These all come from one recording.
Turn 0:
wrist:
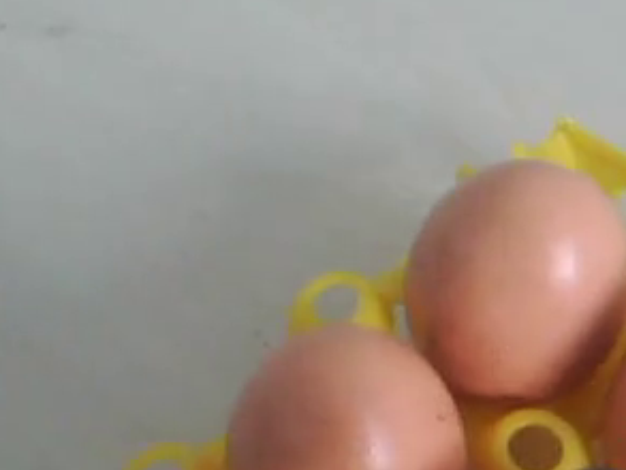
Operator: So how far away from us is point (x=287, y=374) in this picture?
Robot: 6.7 inches.
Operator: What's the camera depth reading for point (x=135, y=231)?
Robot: 11.3 inches.
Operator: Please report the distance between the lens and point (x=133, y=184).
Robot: 11.6 inches.
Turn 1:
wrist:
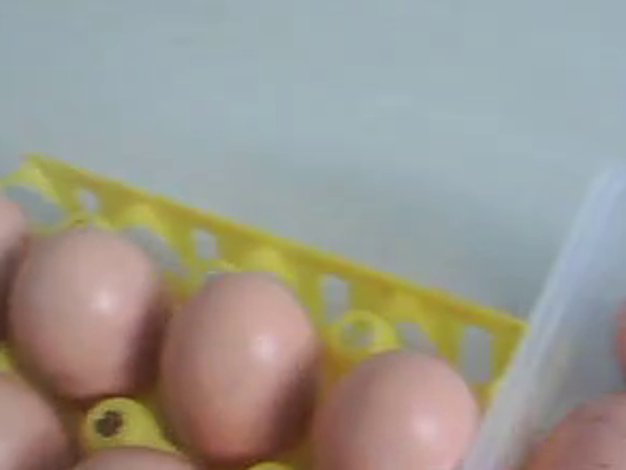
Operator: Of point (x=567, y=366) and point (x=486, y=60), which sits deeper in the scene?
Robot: Point (x=486, y=60).
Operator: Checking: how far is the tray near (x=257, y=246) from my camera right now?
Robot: 12.3 inches.
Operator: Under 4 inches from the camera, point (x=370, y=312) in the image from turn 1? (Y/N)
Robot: N.
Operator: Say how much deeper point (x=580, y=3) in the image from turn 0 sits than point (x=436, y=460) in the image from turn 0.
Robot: 5.6 inches.
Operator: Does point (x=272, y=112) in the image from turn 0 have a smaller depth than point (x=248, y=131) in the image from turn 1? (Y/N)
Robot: Y.
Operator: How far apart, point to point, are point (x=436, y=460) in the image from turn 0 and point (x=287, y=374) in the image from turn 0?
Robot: 1.1 inches.
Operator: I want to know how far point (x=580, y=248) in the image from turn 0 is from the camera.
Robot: 7.0 inches.
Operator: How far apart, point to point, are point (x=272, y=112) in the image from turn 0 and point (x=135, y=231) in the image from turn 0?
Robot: 2.1 inches.
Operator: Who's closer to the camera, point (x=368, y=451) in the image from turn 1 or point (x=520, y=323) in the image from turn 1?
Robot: Point (x=368, y=451) in the image from turn 1.
